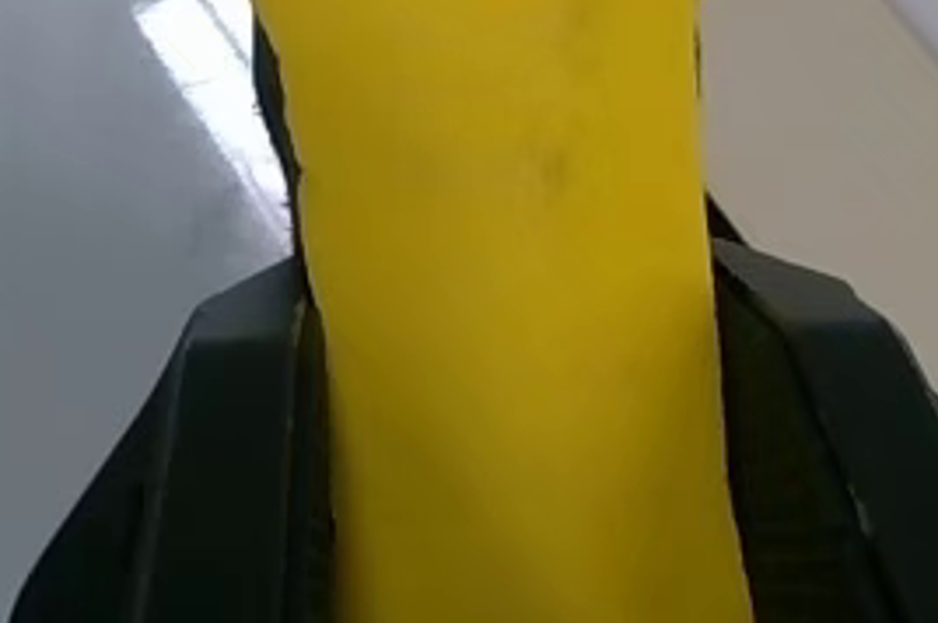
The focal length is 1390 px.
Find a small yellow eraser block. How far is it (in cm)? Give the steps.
Position in the image: (481, 15)
Endpoints: (327, 356), (710, 318)
Size in pixels = √((710 − 327)² + (356 − 318)²) = 385 px
True size ≈ 2.4 cm
Distance = focal length × true size / size in pixels = 1390 × 2.4 / 385 = 8.7 cm
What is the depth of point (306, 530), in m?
0.07
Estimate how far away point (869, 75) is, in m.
0.19
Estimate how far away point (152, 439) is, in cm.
7.4
